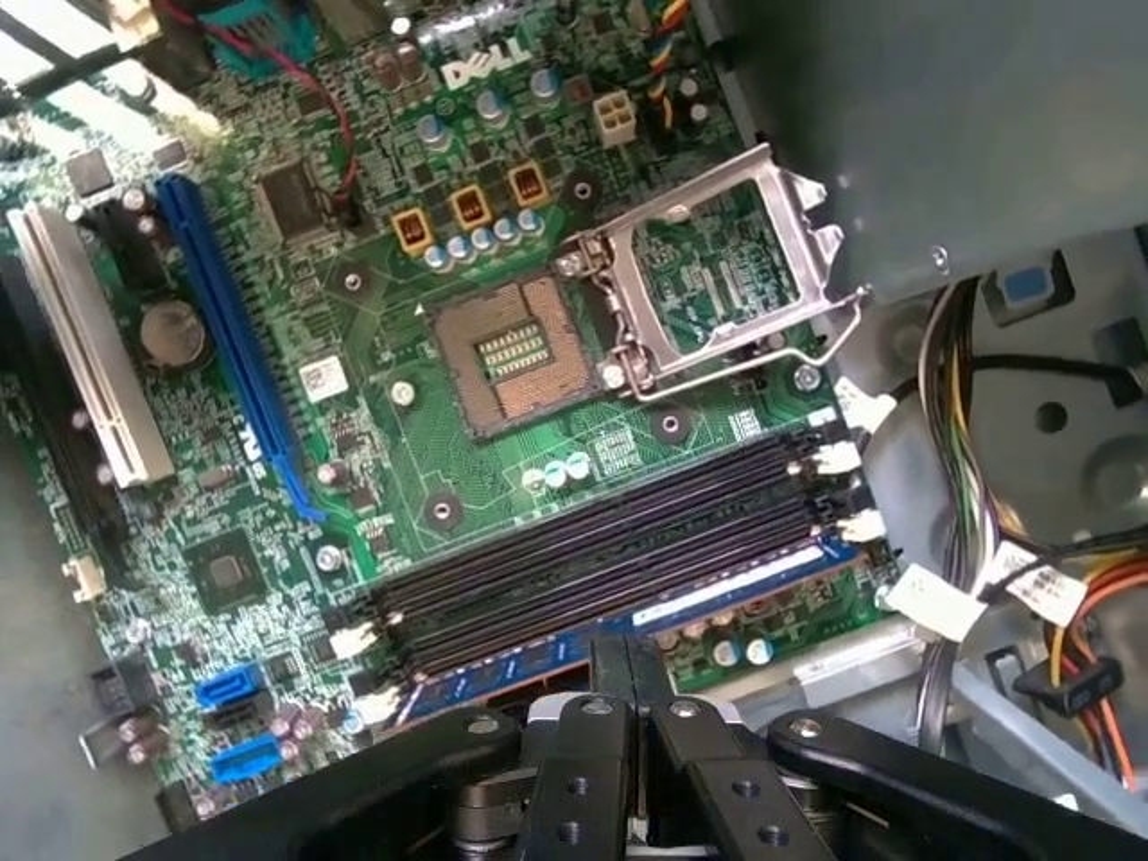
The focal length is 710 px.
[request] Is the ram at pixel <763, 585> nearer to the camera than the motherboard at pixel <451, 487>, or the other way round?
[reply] The ram.
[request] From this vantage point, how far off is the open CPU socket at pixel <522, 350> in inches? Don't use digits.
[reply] Nine inches.
